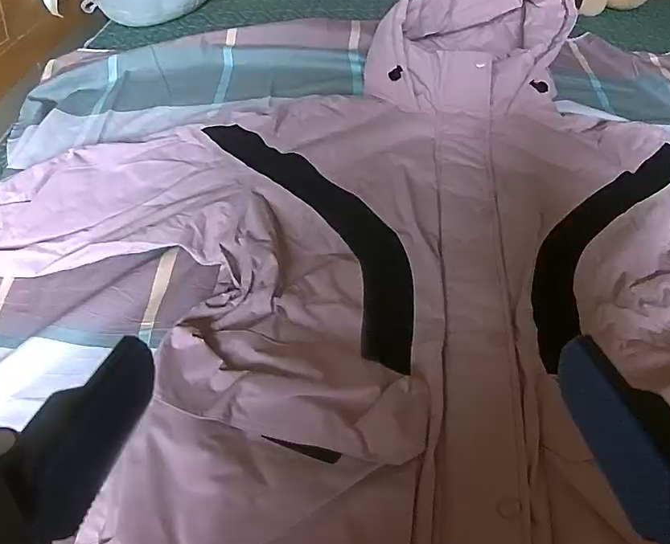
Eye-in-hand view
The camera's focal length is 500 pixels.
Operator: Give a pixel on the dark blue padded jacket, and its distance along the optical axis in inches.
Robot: I don't see a dark blue padded jacket.
Operator: Camera-to-point at (x=423, y=223) range (inches)?
Robot: About 19.0 inches.
Operator: Point to the large pink hooded jacket.
Robot: (x=467, y=315)
Operator: camera to the plaid sheet seen at (x=129, y=82) distance pls
Answer in inches.
Robot: The depth is 26.7 inches.
